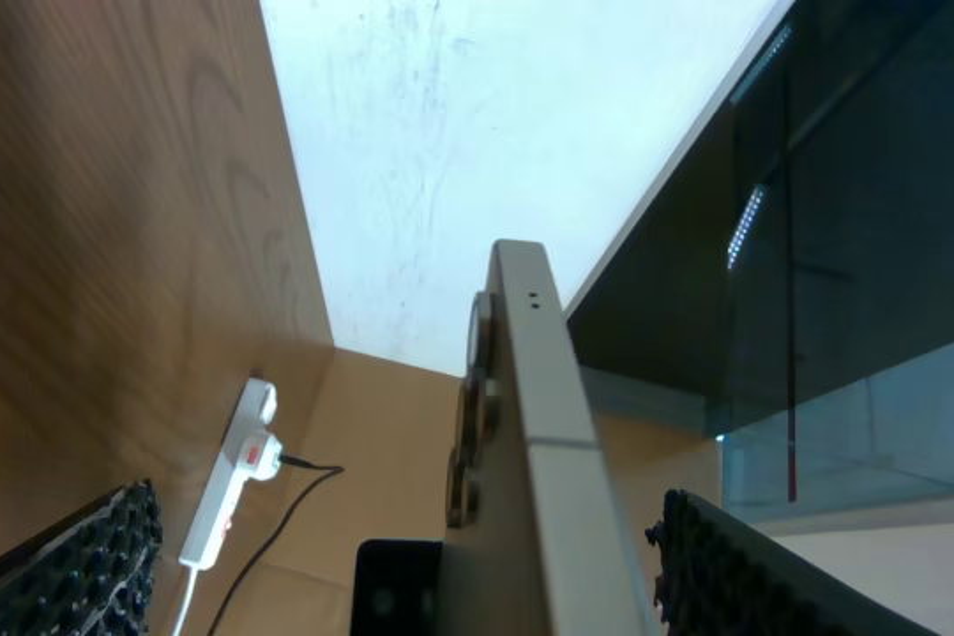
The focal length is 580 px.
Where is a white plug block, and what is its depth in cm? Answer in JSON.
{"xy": [248, 460], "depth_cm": 62.1}
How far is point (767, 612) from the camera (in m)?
0.069
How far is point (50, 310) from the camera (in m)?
0.307
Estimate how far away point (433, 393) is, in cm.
113.4
